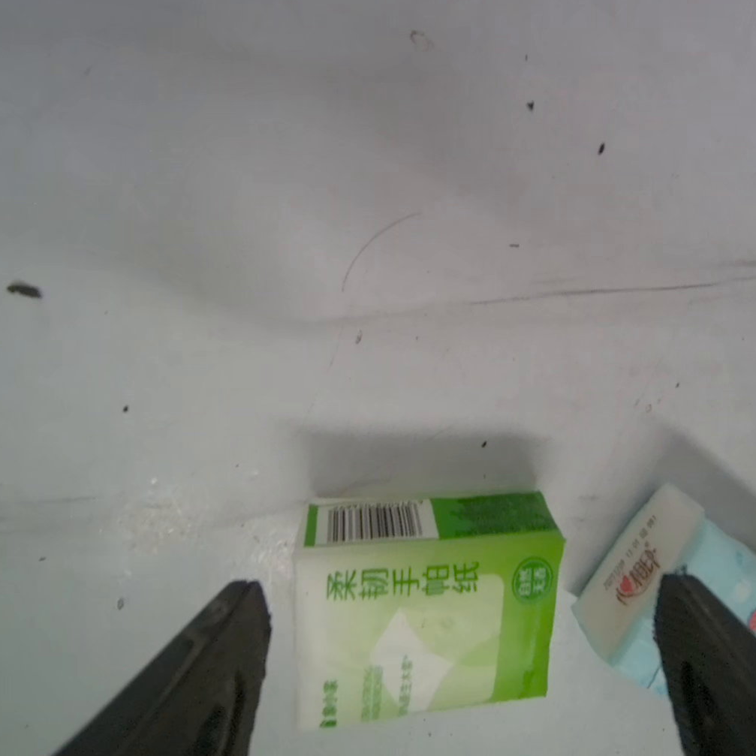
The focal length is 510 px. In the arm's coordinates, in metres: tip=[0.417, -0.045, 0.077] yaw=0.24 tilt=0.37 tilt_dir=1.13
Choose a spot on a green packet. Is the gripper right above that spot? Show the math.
Green packet: pixel (425, 580)
Where the gripper would land: (392, 450)
Offset right in the picture ≈ 0.004 m
Offset up in the picture ≈ -0.024 m
Picture right, in the arm's axes = (cos(yaw), sin(yaw)) = (cos(0.24), sin(0.24)) = (0.971, 0.238)
Picture up, in the arm's axes = (-sin(yaw), cos(yaw)) = (-0.238, 0.971)
Move = offset right · picture right + offset up · picture up = 0.004 · (0.971, 0.238) + (-0.024) · (-0.238, 0.971) = (0.010, -0.022) m
New position = tip + move = (0.417, -0.045) + (0.010, -0.022) = (0.427, -0.067) m
Distance to move = √(0.010² + (-0.022)²) = 0.024 m
Lined up (within 0.02 m)? 0.024 ≥ 0.02, so no
